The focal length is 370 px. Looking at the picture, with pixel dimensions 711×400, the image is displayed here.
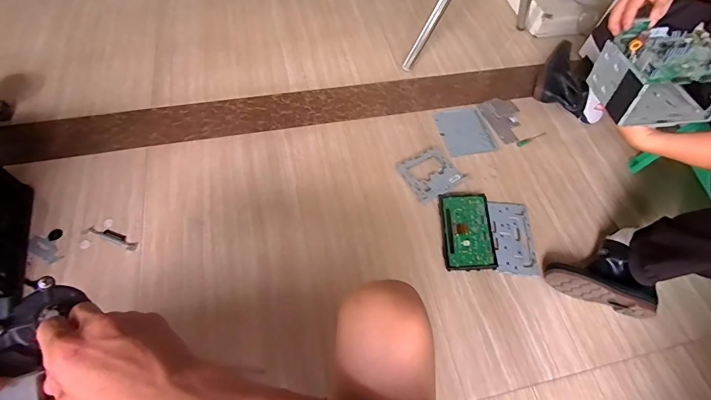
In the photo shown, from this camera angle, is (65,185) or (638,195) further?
(638,195)

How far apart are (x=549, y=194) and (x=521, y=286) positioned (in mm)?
305

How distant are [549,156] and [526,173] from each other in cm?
10.3

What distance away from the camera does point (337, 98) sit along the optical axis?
1.143 metres

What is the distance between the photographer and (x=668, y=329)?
81.2 cm

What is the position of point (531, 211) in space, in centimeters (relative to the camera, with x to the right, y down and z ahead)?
(46.9, 3.2, 97.7)

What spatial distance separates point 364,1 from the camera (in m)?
1.399

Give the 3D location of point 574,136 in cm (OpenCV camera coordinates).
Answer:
(66.9, -19.2, 111.7)

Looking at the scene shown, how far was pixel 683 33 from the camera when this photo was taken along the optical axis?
2.262ft

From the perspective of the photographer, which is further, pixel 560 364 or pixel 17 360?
pixel 560 364

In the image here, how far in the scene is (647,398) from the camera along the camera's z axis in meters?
0.737

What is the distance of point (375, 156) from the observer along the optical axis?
1.015 meters

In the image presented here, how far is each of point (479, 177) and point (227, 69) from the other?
84.5 centimetres

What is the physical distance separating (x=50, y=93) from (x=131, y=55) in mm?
254

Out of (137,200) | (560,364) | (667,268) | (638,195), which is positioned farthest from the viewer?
(638,195)

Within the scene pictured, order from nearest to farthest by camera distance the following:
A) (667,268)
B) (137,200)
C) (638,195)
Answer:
(667,268)
(137,200)
(638,195)

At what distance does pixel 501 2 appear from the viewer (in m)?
1.478

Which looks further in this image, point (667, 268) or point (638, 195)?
point (638, 195)

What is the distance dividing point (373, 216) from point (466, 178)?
28.8 centimetres

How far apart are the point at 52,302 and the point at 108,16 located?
1377 millimetres

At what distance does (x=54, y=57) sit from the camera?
1101 mm

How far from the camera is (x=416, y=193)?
3.122ft

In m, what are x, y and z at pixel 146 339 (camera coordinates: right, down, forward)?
(-0.168, 0.112, 0.294)
